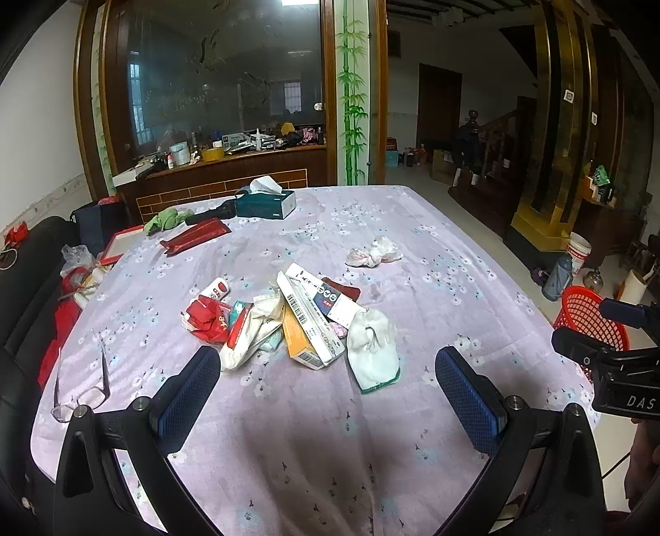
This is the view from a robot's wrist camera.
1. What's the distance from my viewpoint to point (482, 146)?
The distance from the camera to point (482, 146) is 253.1 cm.
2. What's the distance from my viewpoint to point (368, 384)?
The distance from the camera to point (368, 384) is 25.7 cm.
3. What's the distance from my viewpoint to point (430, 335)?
The distance from the camera to point (430, 335) is 32.6 cm.
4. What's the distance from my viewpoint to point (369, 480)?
The distance from the camera to point (369, 480) is 18.1 cm.
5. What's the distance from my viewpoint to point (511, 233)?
The distance from the camera to point (511, 233) is 188.1 cm.
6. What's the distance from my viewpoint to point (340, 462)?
The distance from the camera to point (340, 462) is 19.7 cm.
